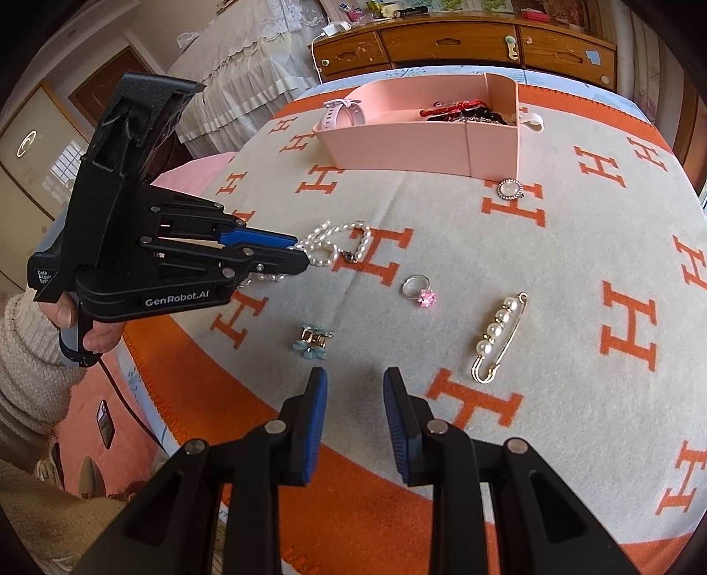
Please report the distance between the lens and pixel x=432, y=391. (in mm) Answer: About 125 mm
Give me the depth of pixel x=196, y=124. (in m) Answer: About 1.389 m
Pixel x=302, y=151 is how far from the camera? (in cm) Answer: About 29.1 cm
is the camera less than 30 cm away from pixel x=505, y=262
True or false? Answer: True
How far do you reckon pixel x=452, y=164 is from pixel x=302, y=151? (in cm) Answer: About 19.7 cm
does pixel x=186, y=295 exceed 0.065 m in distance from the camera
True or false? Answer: True
